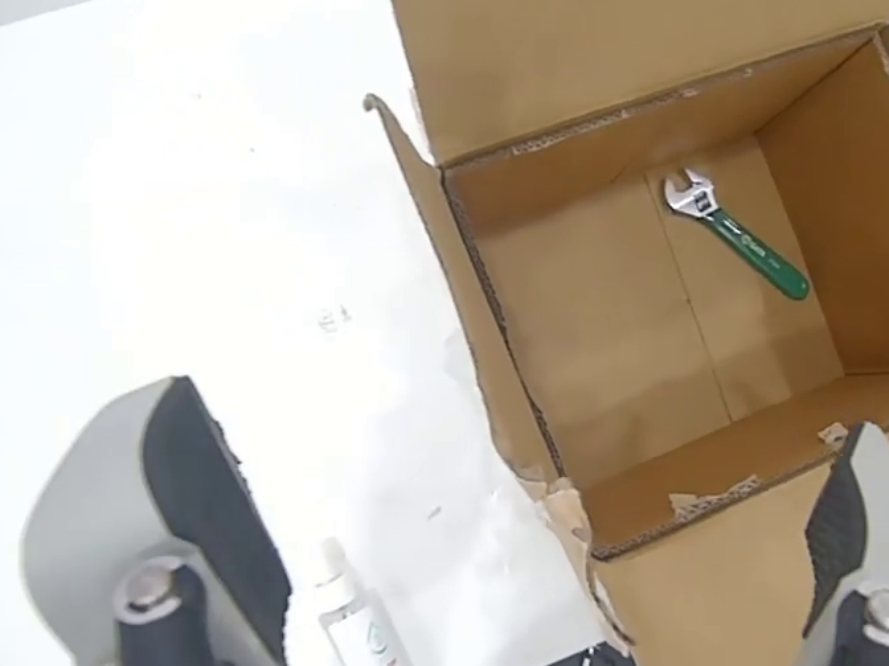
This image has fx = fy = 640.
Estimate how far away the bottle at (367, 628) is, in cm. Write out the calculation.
Physical span: about 4.5 cm
Endpoints: (332, 647), (389, 618)
Span in pixels = sqrt((389 - 332)^2 + (647 - 618)^2) = 64 px
Distance = focal length * physical span / span in pixels = 640 * 4.5 / 64 = 45.0 cm
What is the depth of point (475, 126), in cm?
33.1
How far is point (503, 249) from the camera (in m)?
0.497
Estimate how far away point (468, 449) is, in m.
0.504
